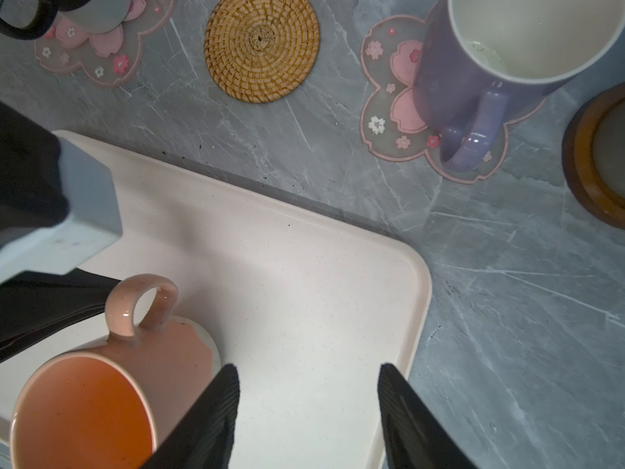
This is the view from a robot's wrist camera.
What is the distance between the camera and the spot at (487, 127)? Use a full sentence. From the viewpoint of this photo, the spot at (487, 127) is 5.7 inches away.
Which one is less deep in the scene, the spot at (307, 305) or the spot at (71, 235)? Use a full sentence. Comparing the spot at (307, 305) and the spot at (71, 235), the smaller distance from the camera belongs to the spot at (71, 235).
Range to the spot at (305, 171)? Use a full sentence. The distance from the camera to the spot at (305, 171) is 9.1 inches.
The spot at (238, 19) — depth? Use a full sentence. The spot at (238, 19) sits 9.3 inches from the camera.
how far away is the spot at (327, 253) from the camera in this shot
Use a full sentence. Measured from the camera, the spot at (327, 253) is 8.8 inches away.
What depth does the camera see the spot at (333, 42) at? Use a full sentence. From where the picture was taken, the spot at (333, 42) is about 9.2 inches away.
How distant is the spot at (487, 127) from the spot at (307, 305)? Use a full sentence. The direct distance between the spot at (307, 305) and the spot at (487, 127) works out to 6.7 inches.
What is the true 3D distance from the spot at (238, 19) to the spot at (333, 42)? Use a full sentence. A string stretched from the spot at (238, 19) to the spot at (333, 42) would measure 3.5 inches.
